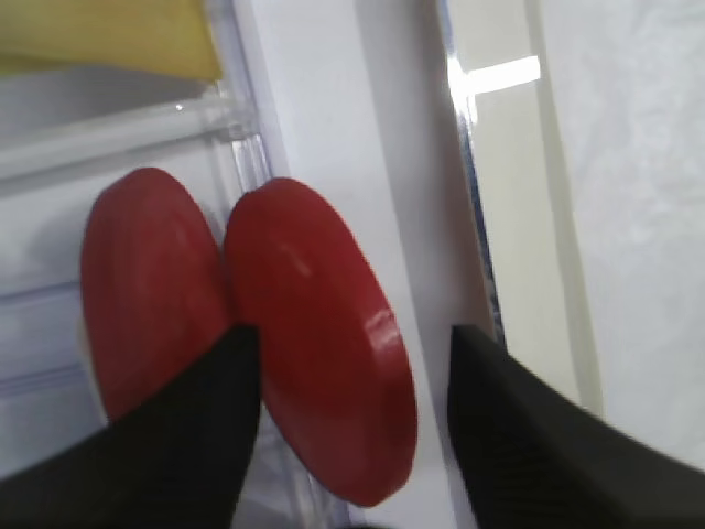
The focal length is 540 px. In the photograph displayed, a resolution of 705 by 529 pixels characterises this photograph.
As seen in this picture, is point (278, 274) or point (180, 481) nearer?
point (180, 481)

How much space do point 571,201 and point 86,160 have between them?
158 millimetres

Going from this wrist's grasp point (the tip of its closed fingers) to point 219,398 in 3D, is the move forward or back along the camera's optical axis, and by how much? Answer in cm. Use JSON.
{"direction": "back", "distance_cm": 3.2}

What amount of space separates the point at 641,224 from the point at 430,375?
85mm

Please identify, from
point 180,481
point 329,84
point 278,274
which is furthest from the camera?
point 329,84

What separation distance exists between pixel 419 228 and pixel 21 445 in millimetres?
158

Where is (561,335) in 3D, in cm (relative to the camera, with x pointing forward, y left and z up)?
(18.1, -6.9, -3.2)

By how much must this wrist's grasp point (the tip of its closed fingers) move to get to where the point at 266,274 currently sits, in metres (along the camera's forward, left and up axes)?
(0.005, 0.022, 0.020)

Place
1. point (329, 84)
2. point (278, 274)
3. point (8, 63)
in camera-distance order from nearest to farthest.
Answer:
point (8, 63) < point (278, 274) < point (329, 84)

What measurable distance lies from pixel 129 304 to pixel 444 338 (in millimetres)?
110

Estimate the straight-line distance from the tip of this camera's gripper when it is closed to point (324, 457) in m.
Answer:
0.03

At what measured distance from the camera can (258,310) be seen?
0.13 meters

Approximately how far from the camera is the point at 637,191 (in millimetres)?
175

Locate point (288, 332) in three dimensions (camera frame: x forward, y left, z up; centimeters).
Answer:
(12.5, 1.5, -2.2)

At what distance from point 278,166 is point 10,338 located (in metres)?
0.11

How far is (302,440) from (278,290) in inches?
1.57

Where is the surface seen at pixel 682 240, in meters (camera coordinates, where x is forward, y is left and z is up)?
(0.177, -0.107, 0.000)

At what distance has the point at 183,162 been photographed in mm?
176

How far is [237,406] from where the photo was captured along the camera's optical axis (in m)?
0.10

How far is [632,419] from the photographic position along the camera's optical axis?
18.6 cm

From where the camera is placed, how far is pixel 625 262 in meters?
0.18

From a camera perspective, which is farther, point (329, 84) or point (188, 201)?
point (329, 84)

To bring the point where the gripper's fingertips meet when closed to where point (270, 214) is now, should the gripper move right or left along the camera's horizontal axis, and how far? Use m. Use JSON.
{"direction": "left", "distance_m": 0.020}

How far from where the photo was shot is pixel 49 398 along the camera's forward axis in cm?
18.8

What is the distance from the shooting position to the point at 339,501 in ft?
0.63

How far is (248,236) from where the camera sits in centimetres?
13.0

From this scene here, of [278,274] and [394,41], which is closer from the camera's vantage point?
[278,274]
